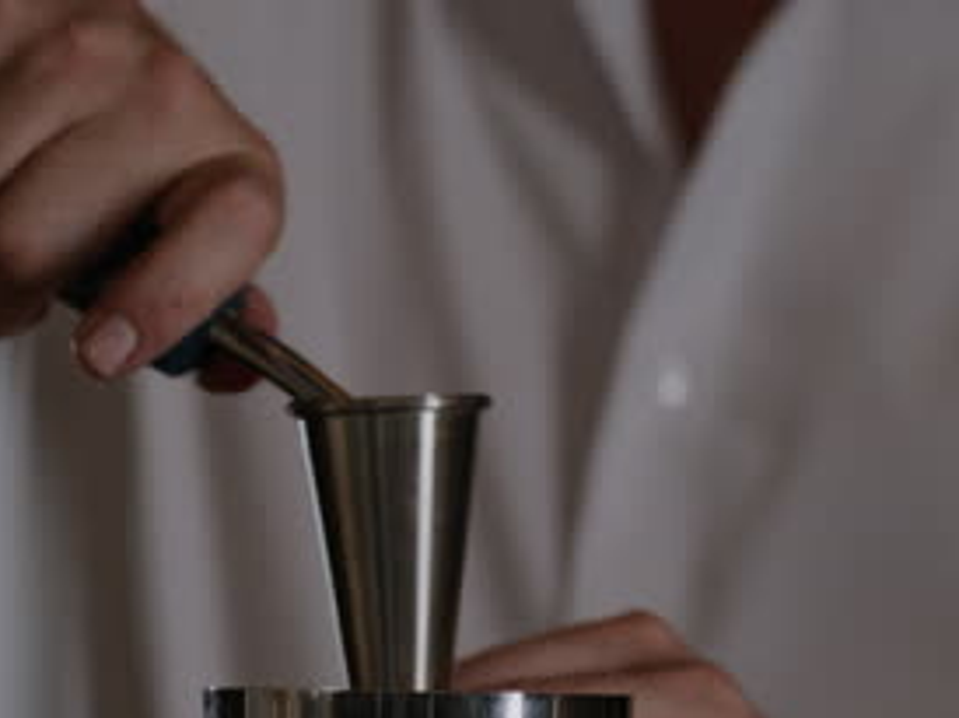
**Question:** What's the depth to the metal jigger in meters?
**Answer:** By my estimate, the metal jigger is 0.782 m from the camera.

